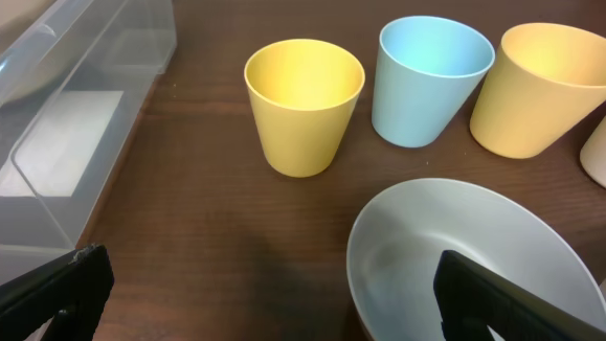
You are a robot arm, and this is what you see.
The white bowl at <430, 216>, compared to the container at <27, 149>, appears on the right side in the image.
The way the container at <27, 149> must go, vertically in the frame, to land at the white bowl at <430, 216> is down.
